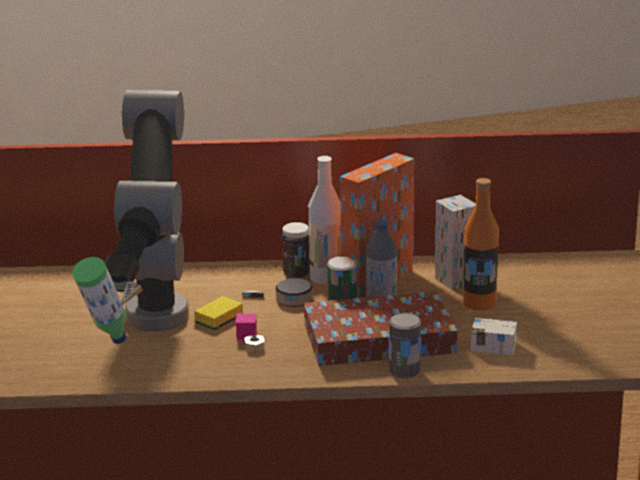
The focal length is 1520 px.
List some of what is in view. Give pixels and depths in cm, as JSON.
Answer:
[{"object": "box", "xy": [375, 203], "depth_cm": 343.8}, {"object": "bottle", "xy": [481, 253], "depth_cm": 336.7}]

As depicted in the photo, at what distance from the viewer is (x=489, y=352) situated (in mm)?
3242

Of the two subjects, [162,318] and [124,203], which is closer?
[124,203]

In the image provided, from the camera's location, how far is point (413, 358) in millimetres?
3129

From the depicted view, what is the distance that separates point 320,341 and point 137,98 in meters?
0.660

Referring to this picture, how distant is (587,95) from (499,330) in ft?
14.598

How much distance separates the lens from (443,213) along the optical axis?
137.00 inches

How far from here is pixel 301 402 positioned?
4.017m

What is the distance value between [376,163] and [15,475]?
1.386 metres

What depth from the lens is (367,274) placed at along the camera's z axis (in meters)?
3.436

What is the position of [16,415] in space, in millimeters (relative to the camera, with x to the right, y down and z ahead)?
(-802, 464, 4003)

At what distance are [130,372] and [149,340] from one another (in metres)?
0.144

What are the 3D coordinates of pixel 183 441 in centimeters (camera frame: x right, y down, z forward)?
(-36.5, 53.9, 405.4)

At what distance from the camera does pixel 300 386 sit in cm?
312.5

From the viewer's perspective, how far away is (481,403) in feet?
13.246

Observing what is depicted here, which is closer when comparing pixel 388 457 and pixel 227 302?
pixel 227 302

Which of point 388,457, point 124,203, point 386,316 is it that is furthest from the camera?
point 388,457

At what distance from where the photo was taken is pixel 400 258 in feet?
11.703
